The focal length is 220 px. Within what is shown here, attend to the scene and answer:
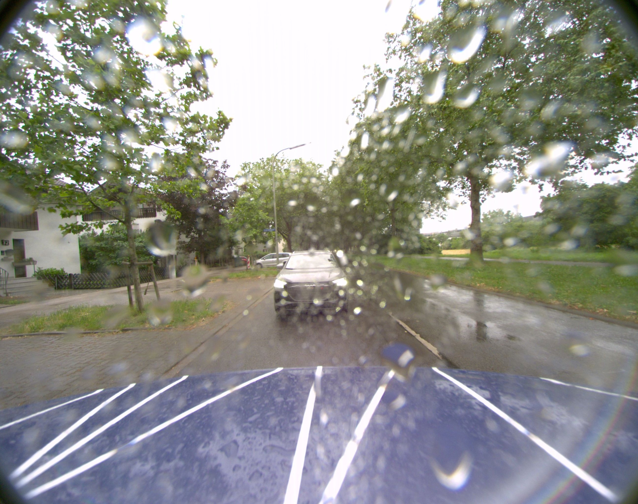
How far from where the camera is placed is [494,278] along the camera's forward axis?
30.7 ft

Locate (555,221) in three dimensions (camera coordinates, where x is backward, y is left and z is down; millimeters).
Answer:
(-24897, -26123, -3641)

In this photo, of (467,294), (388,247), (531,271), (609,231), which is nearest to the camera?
(467,294)

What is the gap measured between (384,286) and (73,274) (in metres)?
19.7

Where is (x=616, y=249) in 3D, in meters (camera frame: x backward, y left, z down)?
(-20.62, -27.22, -0.49)

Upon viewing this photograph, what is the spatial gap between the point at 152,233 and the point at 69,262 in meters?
8.59

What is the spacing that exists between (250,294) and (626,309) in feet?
34.1

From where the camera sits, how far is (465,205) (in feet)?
59.0

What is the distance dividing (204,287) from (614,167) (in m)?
18.3

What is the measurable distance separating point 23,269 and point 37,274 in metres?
0.98

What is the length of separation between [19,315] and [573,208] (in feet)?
135

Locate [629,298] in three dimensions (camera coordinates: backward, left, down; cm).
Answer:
(-516, -712, 100)

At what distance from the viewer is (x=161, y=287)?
12598mm

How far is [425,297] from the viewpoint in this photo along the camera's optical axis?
25.0ft

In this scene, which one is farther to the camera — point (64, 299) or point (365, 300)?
point (64, 299)

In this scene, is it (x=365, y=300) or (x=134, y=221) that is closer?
(x=365, y=300)

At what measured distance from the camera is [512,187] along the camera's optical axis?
14.7 m

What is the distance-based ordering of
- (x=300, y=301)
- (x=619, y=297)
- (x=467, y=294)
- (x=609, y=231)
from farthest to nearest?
(x=609, y=231), (x=467, y=294), (x=619, y=297), (x=300, y=301)

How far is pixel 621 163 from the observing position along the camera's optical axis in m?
9.91

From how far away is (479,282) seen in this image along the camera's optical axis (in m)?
9.02

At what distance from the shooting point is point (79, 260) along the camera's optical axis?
49.5 ft

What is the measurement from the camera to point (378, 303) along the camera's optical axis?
23.2 ft

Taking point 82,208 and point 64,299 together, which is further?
point 64,299
